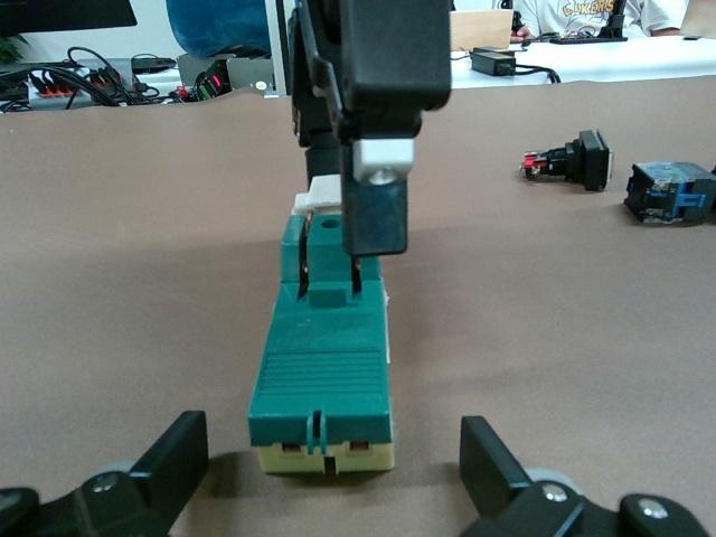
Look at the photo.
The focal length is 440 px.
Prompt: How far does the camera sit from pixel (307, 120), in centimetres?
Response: Approximately 21.8 centimetres

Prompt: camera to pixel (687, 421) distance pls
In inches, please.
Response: Approximately 6.1 inches

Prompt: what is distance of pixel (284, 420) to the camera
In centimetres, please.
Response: Approximately 12.7 centimetres

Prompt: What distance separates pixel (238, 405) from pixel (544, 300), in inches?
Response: Approximately 6.0 inches

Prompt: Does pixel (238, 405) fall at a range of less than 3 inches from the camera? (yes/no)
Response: No

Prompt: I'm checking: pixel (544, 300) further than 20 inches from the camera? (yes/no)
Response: No

